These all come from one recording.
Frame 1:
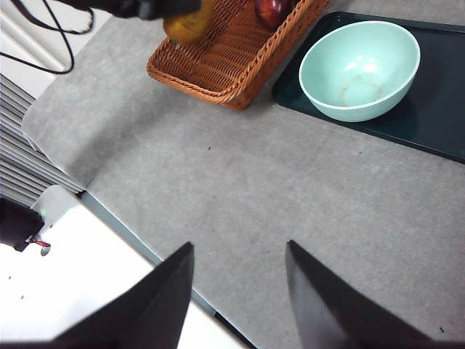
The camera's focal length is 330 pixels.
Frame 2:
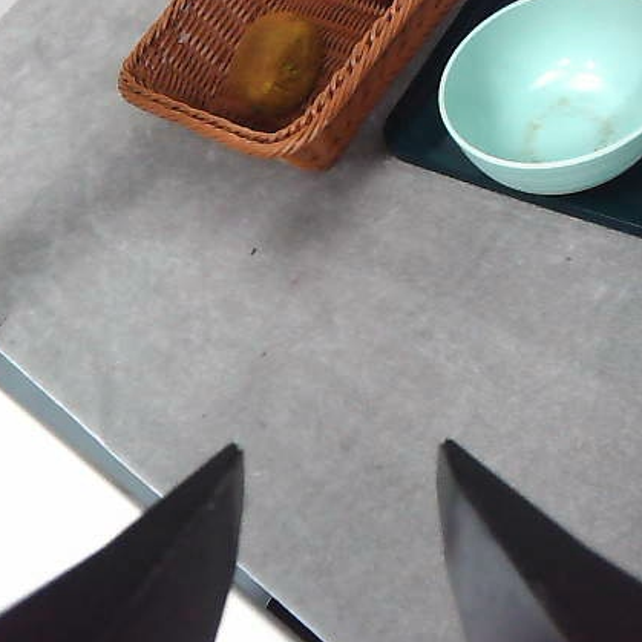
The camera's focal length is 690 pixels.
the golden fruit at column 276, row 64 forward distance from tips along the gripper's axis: 36.9 cm.
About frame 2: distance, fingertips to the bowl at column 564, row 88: 34.4 cm.
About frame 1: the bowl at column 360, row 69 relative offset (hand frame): 14.6 cm to the right; 4.6 cm up; 31.0 cm forward.
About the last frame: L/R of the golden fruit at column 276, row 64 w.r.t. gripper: Left.
